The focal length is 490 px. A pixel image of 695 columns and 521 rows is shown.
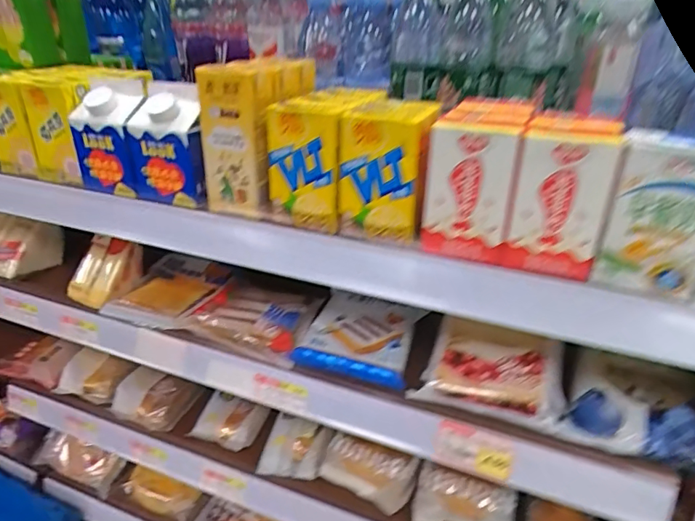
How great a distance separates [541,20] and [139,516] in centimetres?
95.5

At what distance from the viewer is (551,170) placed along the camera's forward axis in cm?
34.4

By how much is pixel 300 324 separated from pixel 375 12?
0.439 m

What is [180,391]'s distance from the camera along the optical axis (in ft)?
2.421

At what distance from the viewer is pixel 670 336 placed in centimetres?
34.8

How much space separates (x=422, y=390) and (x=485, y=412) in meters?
0.061

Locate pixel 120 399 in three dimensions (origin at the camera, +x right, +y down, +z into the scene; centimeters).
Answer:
(-33.1, 20.2, 72.1)

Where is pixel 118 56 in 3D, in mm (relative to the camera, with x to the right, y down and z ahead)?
(-294, -261, 633)

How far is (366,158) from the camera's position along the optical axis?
392 mm

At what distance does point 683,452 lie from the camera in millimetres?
415

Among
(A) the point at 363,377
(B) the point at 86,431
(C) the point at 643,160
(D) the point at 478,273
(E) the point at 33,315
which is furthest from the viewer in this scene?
(B) the point at 86,431

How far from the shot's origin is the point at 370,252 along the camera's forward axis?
418mm

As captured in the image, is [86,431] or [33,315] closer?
[33,315]

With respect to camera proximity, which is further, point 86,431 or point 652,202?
point 86,431

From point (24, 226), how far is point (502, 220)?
638 mm

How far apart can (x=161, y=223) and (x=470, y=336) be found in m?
0.314

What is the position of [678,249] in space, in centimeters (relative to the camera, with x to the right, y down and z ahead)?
(22.4, -0.8, 33.4)

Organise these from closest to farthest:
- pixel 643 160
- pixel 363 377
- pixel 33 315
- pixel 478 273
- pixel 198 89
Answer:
pixel 643 160
pixel 478 273
pixel 198 89
pixel 363 377
pixel 33 315

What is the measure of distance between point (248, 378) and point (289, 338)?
6.2cm

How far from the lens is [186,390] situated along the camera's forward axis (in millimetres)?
748

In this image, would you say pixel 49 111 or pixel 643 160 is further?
pixel 49 111

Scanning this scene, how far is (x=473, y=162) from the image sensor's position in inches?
14.27

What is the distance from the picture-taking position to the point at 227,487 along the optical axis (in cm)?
65.2
